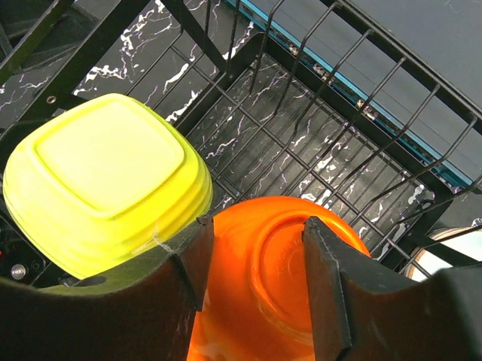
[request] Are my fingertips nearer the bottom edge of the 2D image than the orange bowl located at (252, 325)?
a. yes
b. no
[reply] b
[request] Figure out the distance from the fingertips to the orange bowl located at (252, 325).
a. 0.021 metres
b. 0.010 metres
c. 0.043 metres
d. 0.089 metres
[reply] c
